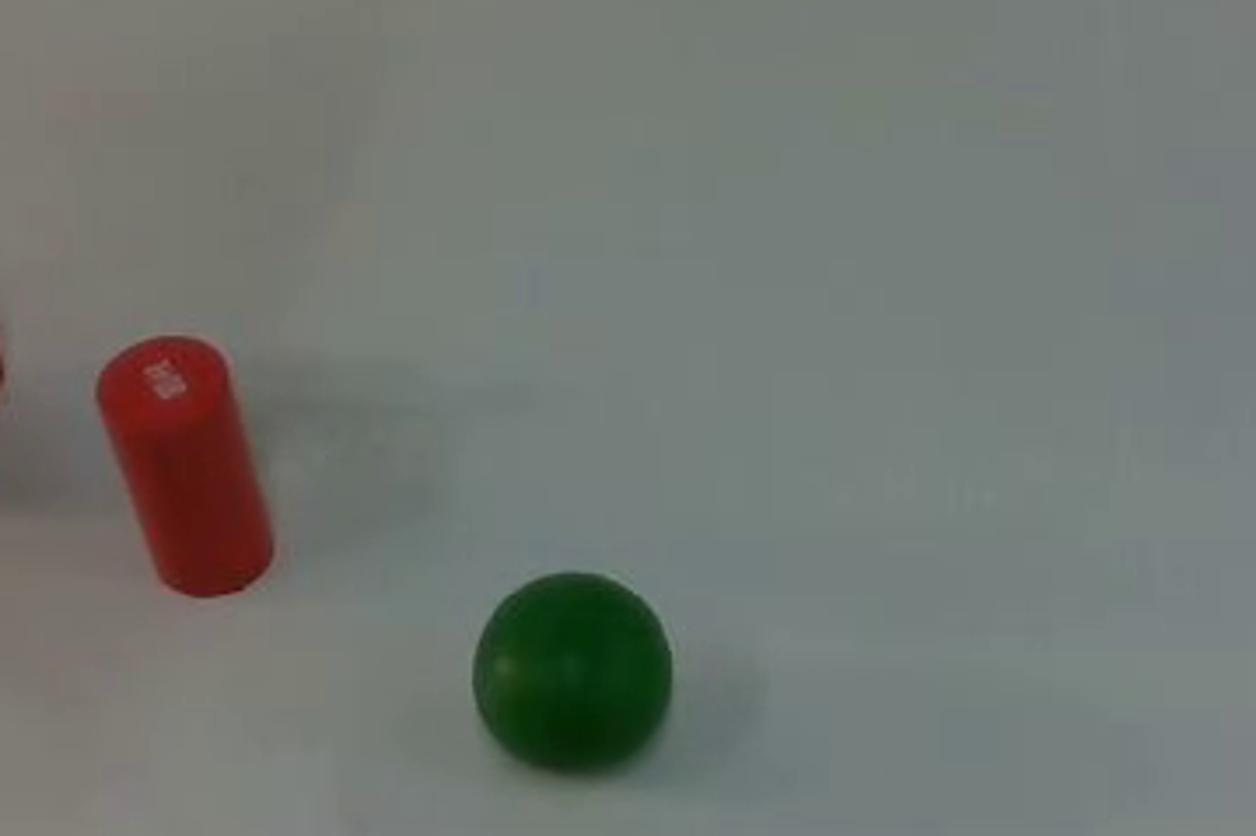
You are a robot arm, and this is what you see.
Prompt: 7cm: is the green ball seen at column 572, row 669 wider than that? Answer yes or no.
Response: No.

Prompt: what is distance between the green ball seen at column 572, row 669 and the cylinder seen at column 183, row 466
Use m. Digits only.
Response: 0.100

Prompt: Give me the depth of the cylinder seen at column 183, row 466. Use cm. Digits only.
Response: 47.1

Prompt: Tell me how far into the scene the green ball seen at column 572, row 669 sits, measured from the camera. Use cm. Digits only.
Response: 44.8

